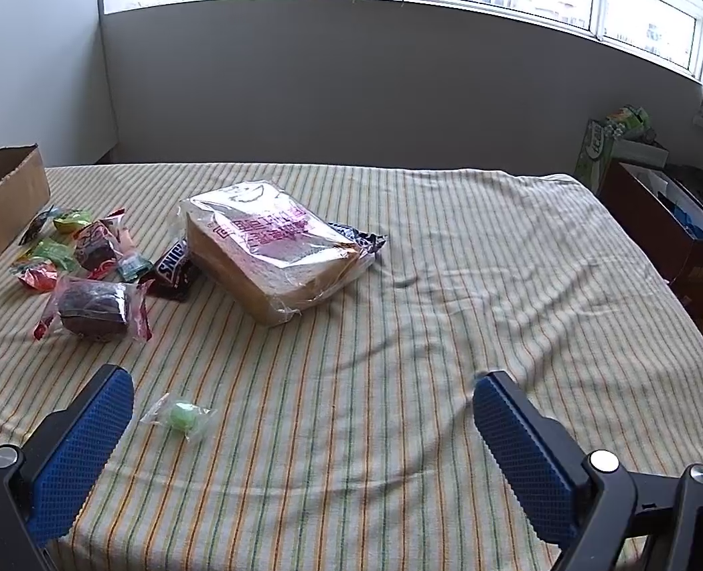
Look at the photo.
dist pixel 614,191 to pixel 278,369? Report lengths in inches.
approx. 32.8 in
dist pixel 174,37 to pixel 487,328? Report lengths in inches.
approx. 31.4 in
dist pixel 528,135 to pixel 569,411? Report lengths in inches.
approx. 30.8 in
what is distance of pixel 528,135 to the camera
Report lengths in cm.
approx. 82.7 cm
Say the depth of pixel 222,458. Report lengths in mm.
approx. 183 mm
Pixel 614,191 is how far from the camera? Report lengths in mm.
approx. 742 mm
